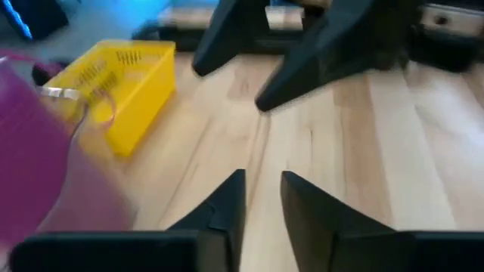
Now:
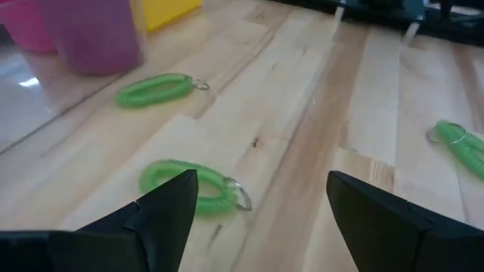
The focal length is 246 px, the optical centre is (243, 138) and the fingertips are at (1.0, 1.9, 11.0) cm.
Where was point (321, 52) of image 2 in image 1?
[330, 128]
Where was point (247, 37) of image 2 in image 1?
[242, 127]
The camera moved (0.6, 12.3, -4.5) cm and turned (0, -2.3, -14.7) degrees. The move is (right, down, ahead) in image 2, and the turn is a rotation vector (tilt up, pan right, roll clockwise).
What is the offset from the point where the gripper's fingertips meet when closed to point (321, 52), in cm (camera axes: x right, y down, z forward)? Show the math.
Match in image 1: (330, 128)
Lens distortion: small
With the camera's turn undone = (330, 128) rotated by (0, 2.3, 14.7) degrees = (341, 152)
Shift in y = 152 - 52 = 100 px
Pixels from centre = 152 - 138 = 14 px
Depth = (focal length * move down - pixels from centre * move ahead) / shift = (246 * 12.3 - 14 * (-4.5)) / 100 = (3025.8 - (-63)) / 100 = 3088.8 / 100 = 30.9 cm
Right of the camera = (x - centre x) * depth / focal length = (321 - 243) * 30.9 / 246 = 9.8 cm
Down from the camera = (y - centre y) * depth / focal length = (52 - 138) * 30.9 / 246 = -10.8 cm
Offset = (right, down, depth) - fingertips = (9.8, -10.8, 30.9) - (1.0, 1.9, 11.0) = (8.8, -12.7, 19.9) cm
Would the fingertips close on that exact spot? no
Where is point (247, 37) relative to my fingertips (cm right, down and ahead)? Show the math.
Match in image 1: (242, 127)
Lens distortion: small
With the camera's turn undone = (242, 127) rotated by (0, 2.3, 14.7) degrees = (255, 128)
Shift in y = 128 - 37 = 91 px
Pixels from centre = 128 - 138 = -10 px
Depth = (focal length * move down - pixels from centre * move ahead) / shift = (246 * 12.3 - (-10) * (-4.5)) / 91 = (3025.8 - 45) / 91 = 2980.8 / 91 = 32.8 cm
Right of the camera = (x - centre x) * depth / focal length = (247 - 243) * 32.8 / 246 = 0.5 cm
Down from the camera = (y - centre y) * depth / focal length = (37 - 138) * 32.8 / 246 = -13.5 cm
Offset = (right, down, depth) - fingertips = (0.5, -13.5, 32.8) - (1.0, 1.9, 11.0) = (-0.5, -15.4, 21.8) cm
Would the fingertips close on that exact spot? no
